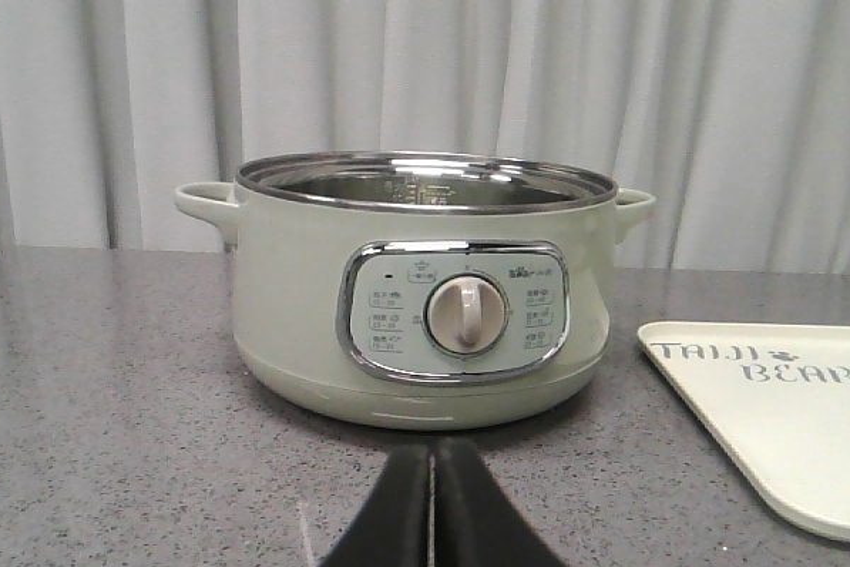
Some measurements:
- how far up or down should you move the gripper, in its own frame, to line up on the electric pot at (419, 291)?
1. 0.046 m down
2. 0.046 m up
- 1
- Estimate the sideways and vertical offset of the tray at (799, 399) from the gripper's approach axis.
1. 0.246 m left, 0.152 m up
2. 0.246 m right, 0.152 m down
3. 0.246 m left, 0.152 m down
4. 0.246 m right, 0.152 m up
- 2
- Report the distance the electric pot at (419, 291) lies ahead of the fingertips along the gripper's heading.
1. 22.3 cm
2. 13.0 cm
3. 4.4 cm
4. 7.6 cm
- 1
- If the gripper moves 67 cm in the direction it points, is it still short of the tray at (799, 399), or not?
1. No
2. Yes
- 1
